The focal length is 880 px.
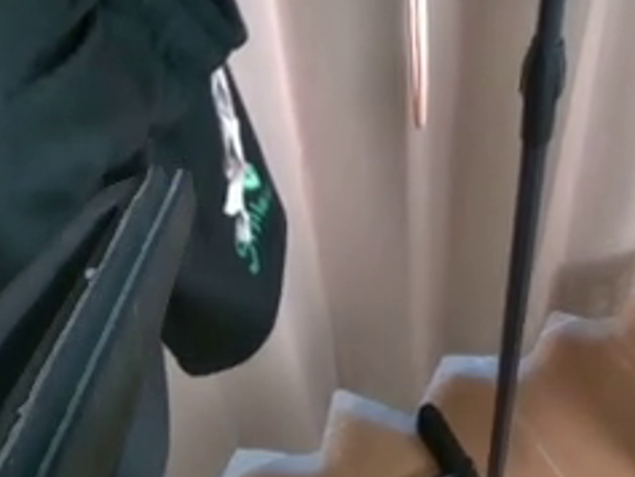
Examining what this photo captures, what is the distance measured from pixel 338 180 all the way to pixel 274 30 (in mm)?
229

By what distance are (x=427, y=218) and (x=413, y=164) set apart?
9.8 centimetres

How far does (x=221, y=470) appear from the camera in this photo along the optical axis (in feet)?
4.301

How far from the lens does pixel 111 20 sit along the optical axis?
41.1 cm

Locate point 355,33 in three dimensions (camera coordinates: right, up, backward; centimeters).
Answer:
(3.9, 20.3, -86.3)

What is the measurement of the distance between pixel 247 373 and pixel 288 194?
0.956 ft

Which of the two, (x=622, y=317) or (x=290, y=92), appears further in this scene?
(x=622, y=317)

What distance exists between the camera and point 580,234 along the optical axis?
1294 mm

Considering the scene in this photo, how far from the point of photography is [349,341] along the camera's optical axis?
1284 millimetres

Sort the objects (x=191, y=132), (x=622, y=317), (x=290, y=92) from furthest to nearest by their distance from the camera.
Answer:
(x=622, y=317) > (x=290, y=92) > (x=191, y=132)

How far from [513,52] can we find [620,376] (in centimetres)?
68.7

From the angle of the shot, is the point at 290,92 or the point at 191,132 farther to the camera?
the point at 290,92

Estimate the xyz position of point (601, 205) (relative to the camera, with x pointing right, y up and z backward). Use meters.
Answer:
(0.417, 0.050, -1.241)

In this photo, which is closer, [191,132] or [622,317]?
[191,132]

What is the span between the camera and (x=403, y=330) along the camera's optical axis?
1213 mm

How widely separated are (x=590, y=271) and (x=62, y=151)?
1.155 meters

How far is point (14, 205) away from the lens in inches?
12.46

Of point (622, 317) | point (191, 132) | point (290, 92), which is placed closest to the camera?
point (191, 132)

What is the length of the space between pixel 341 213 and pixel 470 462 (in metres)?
0.472

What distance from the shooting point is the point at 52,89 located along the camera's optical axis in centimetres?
33.1

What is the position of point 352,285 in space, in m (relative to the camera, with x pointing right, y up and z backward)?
(0.050, -0.062, -1.180)

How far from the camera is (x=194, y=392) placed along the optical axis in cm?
114.9

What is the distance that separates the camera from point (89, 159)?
0.346 m
